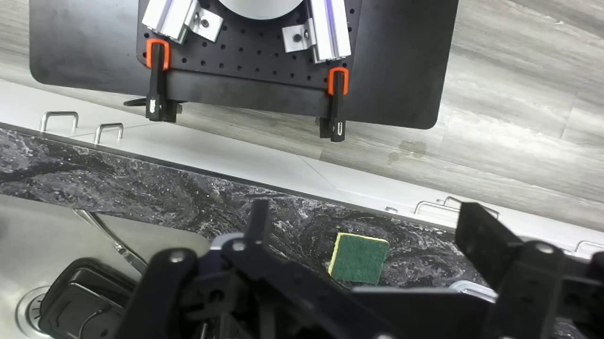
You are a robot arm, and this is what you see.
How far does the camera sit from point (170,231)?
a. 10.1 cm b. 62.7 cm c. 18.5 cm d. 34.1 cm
b.

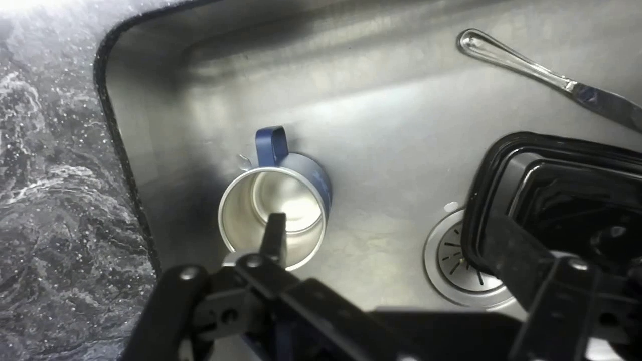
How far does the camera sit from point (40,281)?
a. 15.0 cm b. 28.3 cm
b.

